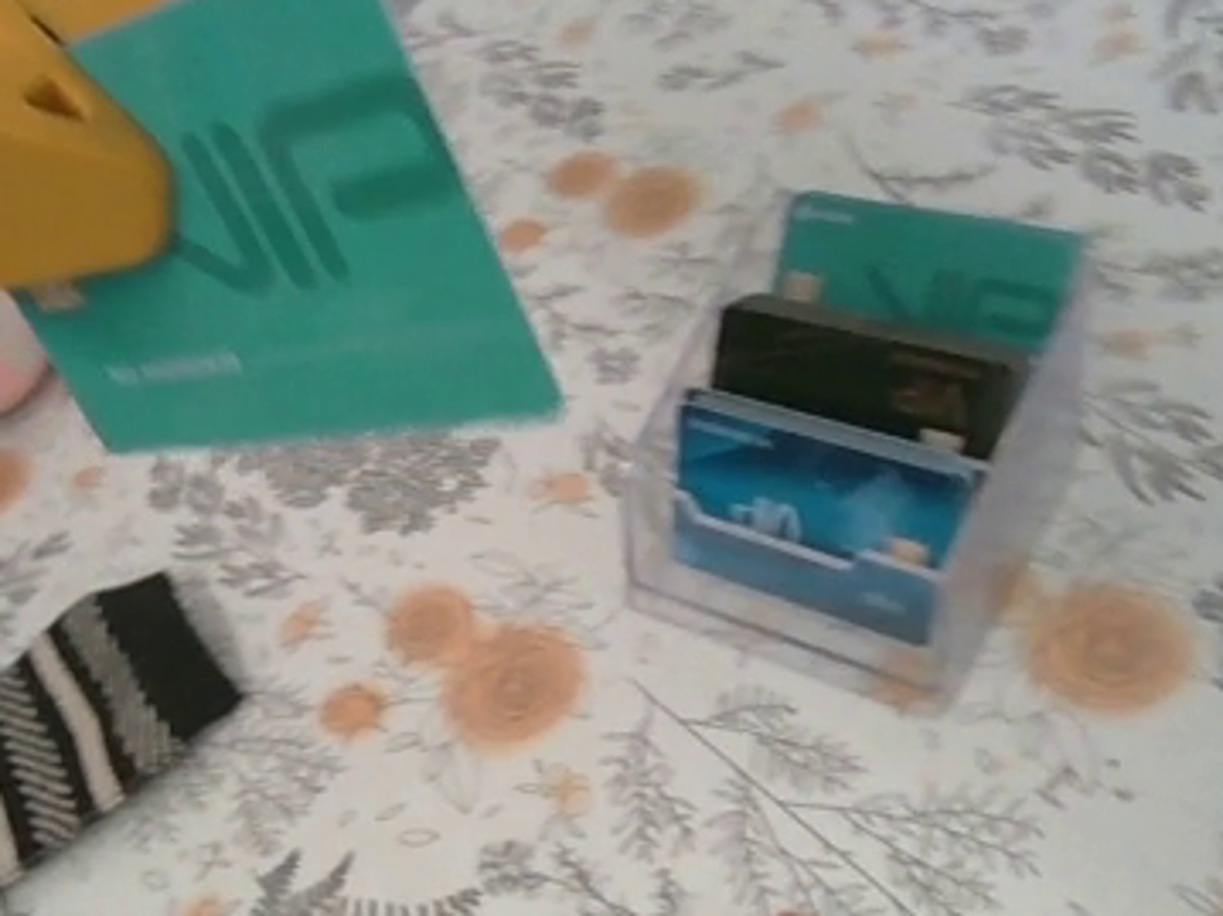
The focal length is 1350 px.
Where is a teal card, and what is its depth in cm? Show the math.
Location: (298, 202)
Edges: (144, 17), (329, 434)
Span in the image = √((329 − 144)² + (434 − 17)²) = 456 px
Actual span ≈ 5.3 cm
Distance from the camera = focal length × actual span ÷ span in the image = 1350 × 5.3 ÷ 456 = 15.7 cm
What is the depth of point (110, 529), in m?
0.540
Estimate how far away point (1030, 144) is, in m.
0.482
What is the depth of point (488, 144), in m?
0.596
